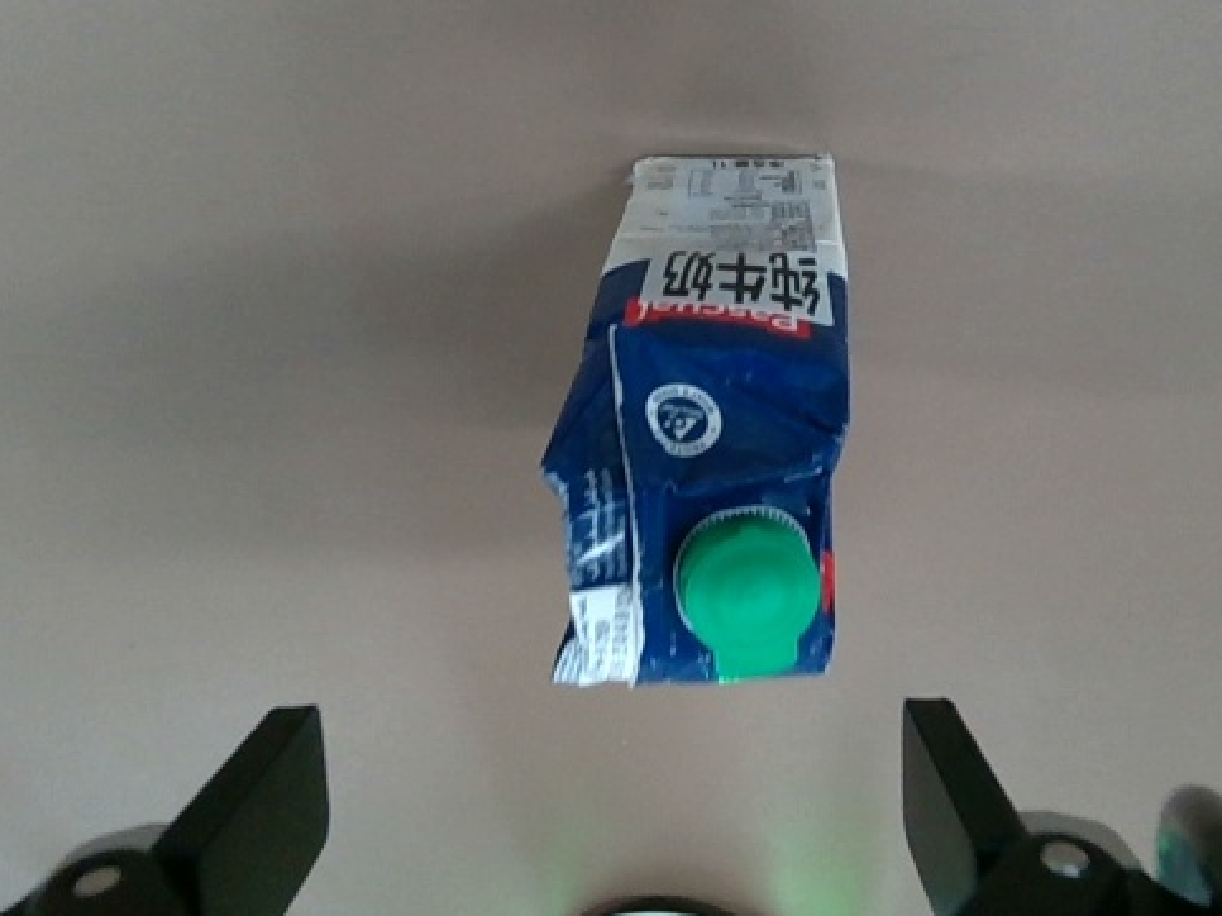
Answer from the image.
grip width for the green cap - 0.030 m
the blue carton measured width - 0.064 m
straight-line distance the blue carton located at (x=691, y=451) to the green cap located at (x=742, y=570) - 0.028 m
